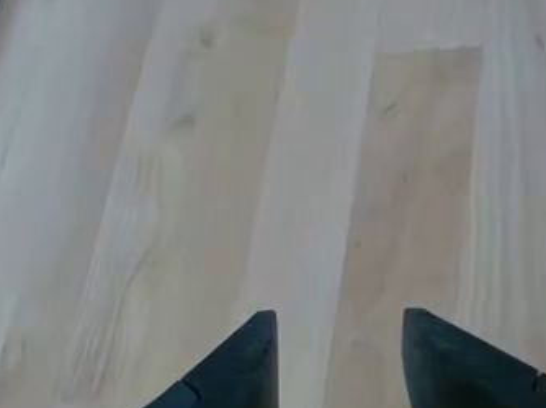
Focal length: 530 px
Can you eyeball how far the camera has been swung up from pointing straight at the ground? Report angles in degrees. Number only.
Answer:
32
